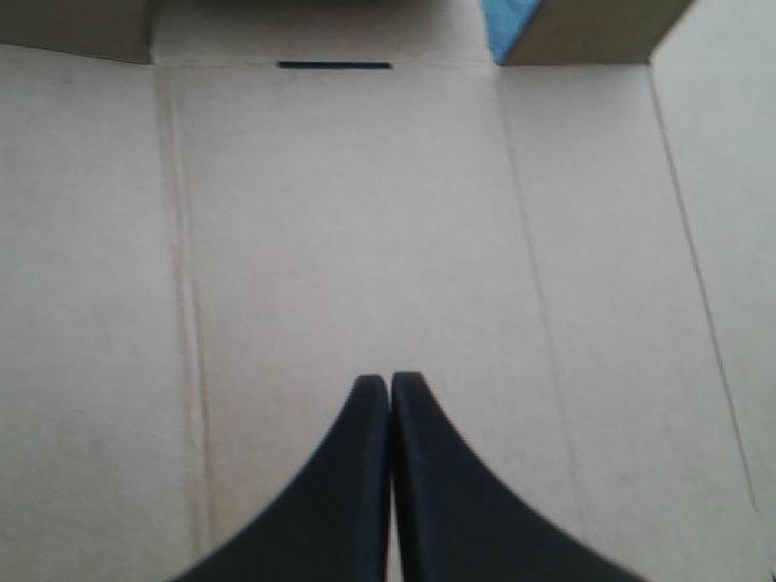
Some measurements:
the box at column 365, row 218 left/right from fingers: Left by 0.009 metres
the box at column 365, row 218 forward distance from tips along the gripper's axis: 0.187 metres
